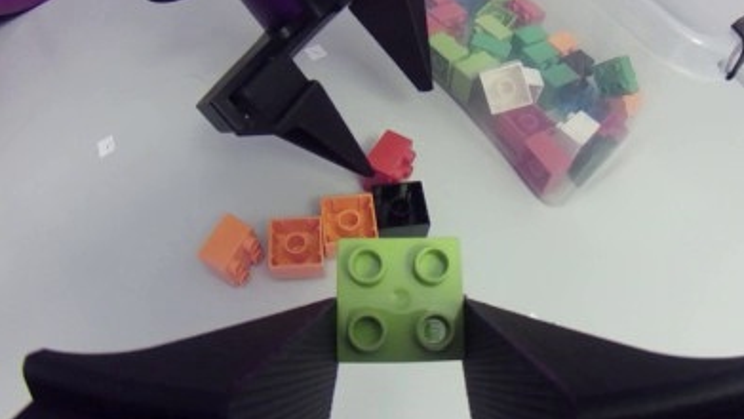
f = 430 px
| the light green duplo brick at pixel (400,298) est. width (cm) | 2.9 |
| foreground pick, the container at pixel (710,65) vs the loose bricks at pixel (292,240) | container |
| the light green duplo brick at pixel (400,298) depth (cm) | 9.9 |
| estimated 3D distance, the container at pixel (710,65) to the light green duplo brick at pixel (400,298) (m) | 0.152 |
